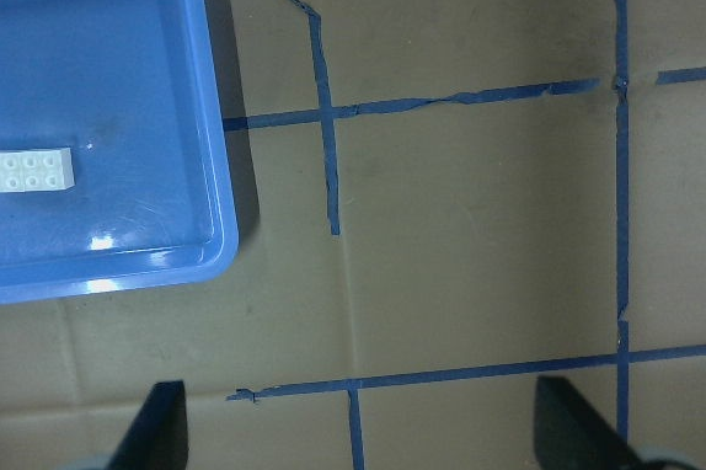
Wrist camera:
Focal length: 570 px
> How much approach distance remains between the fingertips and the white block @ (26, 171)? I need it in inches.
The remaining forward travel before the fingers are even with the white block @ (26, 171) is 11.9 in.
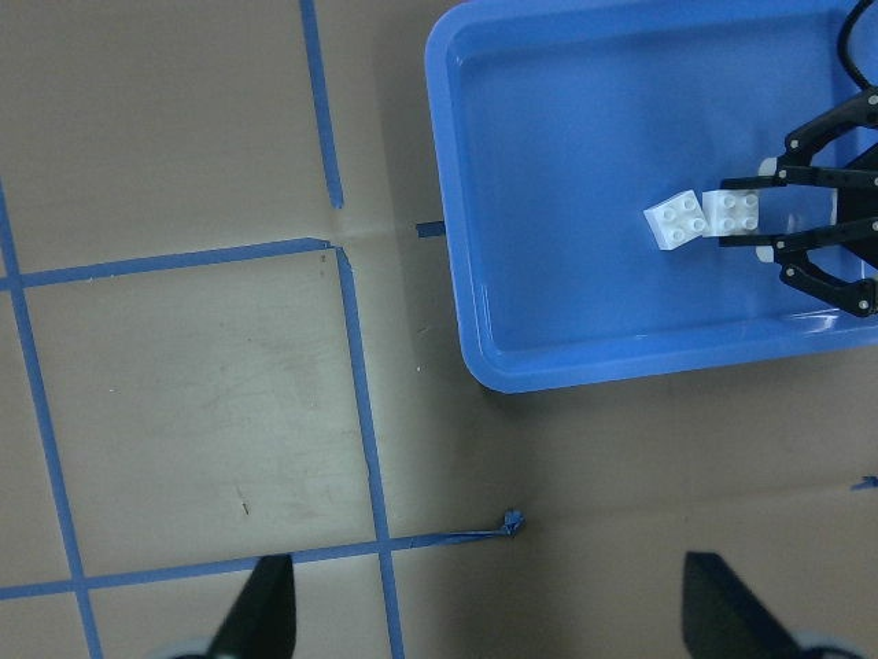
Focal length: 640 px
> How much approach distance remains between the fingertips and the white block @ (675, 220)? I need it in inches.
The remaining forward travel before the fingers are even with the white block @ (675, 220) is 12.0 in.
